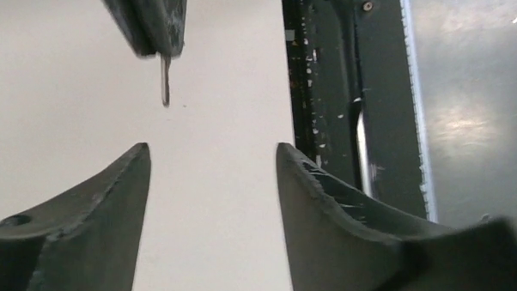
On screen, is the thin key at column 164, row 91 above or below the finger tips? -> Above
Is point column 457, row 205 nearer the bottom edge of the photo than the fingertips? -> Yes
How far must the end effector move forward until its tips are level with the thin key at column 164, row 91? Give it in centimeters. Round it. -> Approx. 18 centimeters
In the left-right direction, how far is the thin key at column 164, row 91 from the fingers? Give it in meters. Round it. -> 0.06 meters left
